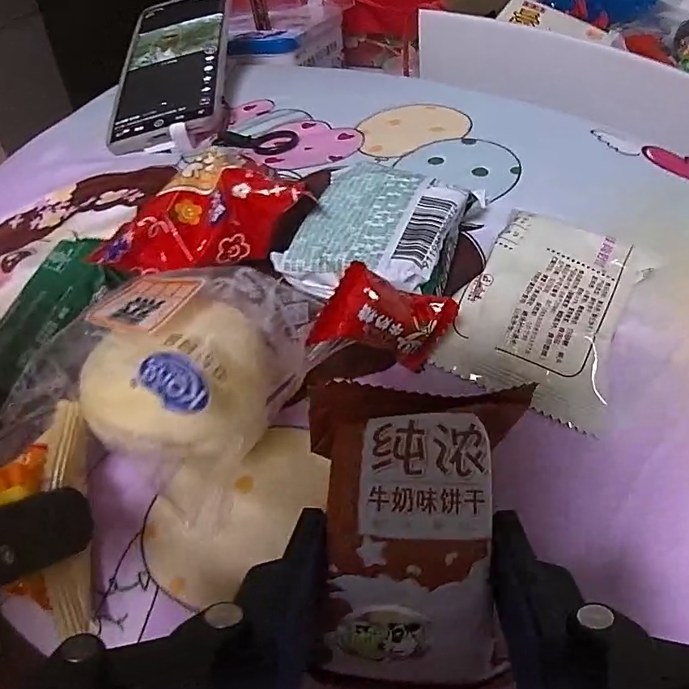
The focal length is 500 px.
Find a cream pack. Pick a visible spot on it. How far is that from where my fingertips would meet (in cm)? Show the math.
Where the fingertips would meet: at (406, 529), depth ≈ 12.9 cm
Cream pack: at (547, 307), depth ≈ 15.8 cm
Forward = object depth - fingertip depth = 15.8 - 12.9 = 2.9 cm
Right of the fingertips ≈ 4.7 cm
Down from the fingertips ≈ -6.4 cm
Distance = √(forward² + right² + down²) = √(2.9² + 4.7² + (-6.4)²) = 8.5 cm
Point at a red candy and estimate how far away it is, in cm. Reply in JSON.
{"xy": [388, 315], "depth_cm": 14.1}
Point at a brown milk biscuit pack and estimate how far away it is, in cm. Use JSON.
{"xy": [409, 517], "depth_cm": 11.2}
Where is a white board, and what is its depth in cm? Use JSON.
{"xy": [597, 63], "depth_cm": 26.1}
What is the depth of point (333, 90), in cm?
28.1
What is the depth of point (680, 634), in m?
0.116
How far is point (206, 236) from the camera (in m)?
0.162
